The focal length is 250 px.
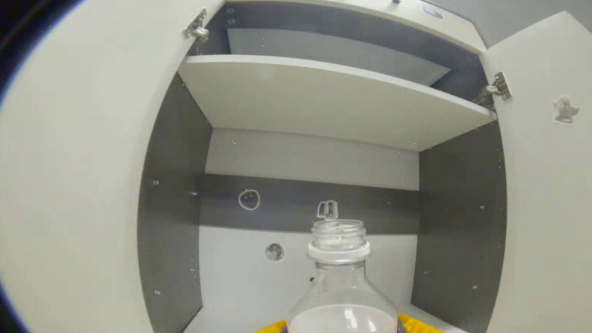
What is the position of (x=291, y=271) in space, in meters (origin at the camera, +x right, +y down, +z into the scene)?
(-0.016, 0.246, 0.458)

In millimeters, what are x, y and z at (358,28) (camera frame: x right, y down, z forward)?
(104, -307, 382)

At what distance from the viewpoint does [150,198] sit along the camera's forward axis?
0.849ft

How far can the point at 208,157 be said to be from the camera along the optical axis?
0.502 m

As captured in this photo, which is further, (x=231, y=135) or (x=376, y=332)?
(x=231, y=135)

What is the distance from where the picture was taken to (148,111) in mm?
219

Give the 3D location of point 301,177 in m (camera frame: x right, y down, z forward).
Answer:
(0.012, 0.026, 0.510)

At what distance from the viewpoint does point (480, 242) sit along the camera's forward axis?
0.999ft

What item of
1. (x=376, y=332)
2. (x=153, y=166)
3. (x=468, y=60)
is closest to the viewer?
(x=376, y=332)

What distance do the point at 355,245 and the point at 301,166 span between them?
411 mm

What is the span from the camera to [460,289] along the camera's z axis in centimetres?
31.6

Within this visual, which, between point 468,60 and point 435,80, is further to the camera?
point 435,80

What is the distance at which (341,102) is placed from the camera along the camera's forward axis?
1.247 ft

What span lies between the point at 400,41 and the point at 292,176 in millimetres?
395

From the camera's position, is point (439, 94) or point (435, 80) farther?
point (435, 80)

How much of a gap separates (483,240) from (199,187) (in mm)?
549

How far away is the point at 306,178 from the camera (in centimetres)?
51.1

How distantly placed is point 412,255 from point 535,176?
1.222 ft

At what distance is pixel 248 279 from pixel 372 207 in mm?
325

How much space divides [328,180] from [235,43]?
16.06 inches

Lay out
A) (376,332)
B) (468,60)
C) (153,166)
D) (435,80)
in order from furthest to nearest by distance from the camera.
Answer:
(435,80)
(468,60)
(153,166)
(376,332)

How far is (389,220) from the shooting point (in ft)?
1.650

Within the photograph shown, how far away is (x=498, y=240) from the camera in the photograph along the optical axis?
262mm
